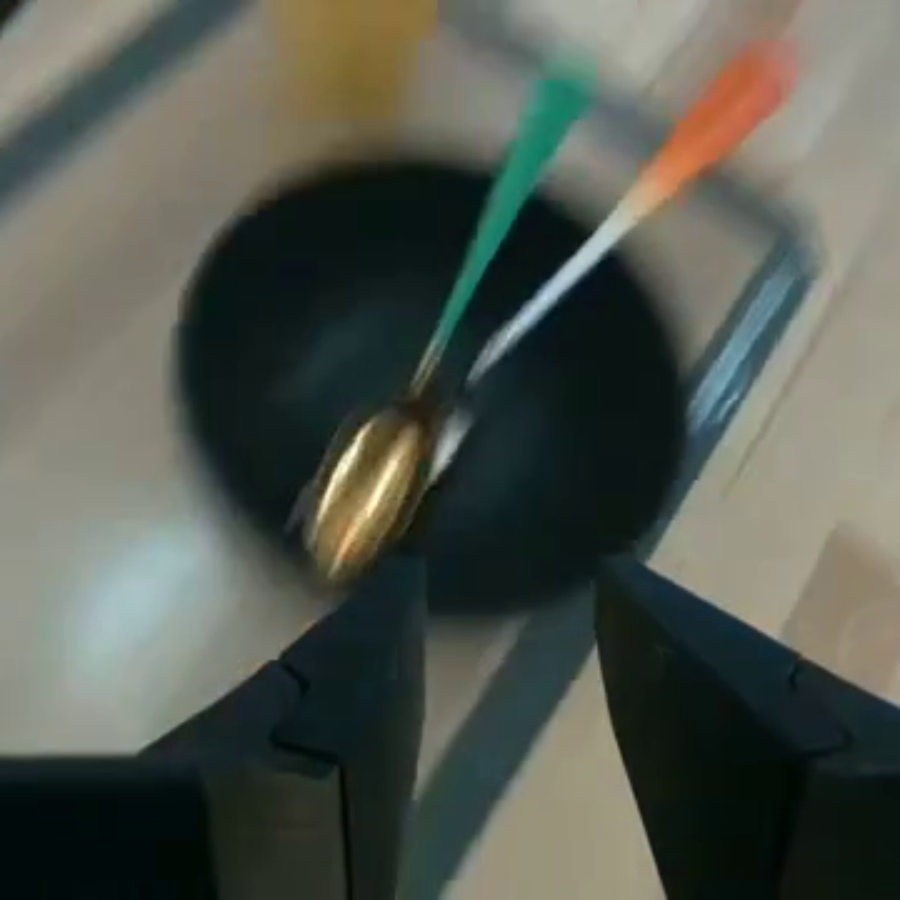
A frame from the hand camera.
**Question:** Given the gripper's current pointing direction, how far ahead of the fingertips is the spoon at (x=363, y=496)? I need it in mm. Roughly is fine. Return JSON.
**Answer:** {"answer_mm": 149}

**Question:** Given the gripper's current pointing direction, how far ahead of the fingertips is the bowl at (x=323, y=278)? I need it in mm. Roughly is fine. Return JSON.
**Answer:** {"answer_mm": 191}

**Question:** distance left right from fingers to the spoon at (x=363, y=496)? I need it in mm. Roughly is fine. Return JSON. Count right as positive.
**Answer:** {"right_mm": -37}

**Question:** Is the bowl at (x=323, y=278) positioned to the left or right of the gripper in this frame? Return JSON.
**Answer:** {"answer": "left"}

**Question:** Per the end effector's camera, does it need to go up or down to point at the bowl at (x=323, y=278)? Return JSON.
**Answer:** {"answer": "up"}

